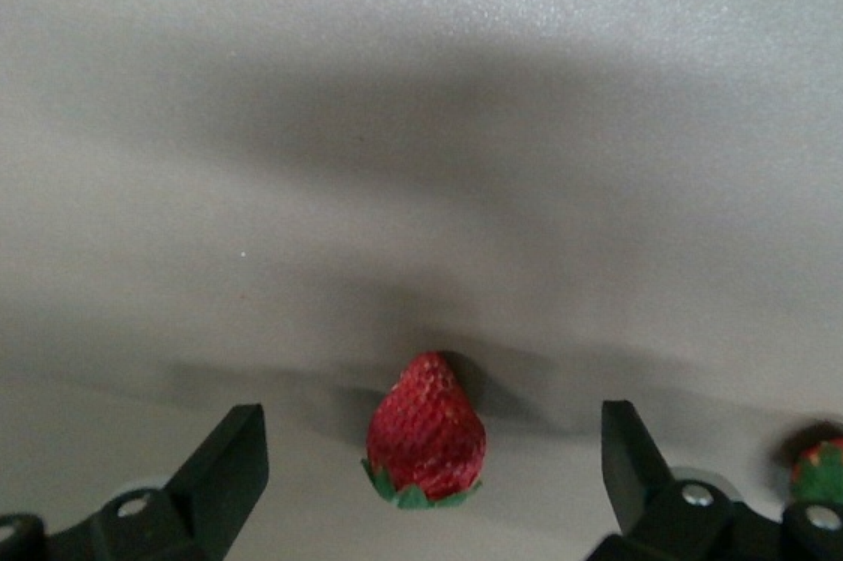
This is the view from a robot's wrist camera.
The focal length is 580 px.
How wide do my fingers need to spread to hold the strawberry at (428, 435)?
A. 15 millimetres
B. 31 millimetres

B. 31 millimetres

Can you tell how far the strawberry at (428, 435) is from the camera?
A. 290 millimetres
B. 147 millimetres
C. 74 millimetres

B. 147 millimetres

